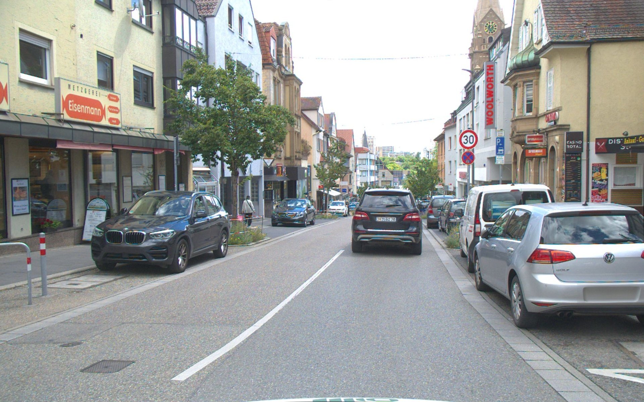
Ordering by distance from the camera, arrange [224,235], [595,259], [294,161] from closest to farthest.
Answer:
[595,259] < [224,235] < [294,161]

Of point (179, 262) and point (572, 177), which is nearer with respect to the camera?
point (179, 262)

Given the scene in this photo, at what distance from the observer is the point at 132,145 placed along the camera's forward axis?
1713 centimetres

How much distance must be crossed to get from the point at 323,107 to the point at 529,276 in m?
61.8

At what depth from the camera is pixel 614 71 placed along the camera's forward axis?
71.9 feet

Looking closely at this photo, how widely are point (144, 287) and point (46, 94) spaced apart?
25.7 ft

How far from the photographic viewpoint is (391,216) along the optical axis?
13832 millimetres

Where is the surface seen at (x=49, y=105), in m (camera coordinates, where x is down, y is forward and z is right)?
(-2.40, 14.75, -7.56)

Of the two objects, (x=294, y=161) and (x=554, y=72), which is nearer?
(x=554, y=72)

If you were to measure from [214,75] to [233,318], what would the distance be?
14.5m

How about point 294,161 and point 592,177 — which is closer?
point 592,177

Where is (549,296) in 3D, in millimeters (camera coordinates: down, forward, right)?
(1063, 6074, 2497)

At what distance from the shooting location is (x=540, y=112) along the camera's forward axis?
2536cm

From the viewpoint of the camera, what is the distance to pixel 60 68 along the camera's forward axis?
49.9 ft

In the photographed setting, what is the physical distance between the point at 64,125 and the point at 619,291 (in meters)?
12.9

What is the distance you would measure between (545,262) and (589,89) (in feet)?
60.8

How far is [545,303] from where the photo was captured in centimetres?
612

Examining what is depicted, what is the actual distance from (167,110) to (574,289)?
18828 millimetres

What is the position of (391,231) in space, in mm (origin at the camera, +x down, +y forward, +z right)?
(818, 13707, 1636)

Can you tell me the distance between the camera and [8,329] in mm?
6549

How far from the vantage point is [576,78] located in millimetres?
22098

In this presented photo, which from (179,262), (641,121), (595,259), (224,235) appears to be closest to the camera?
(595,259)

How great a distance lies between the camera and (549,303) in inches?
240
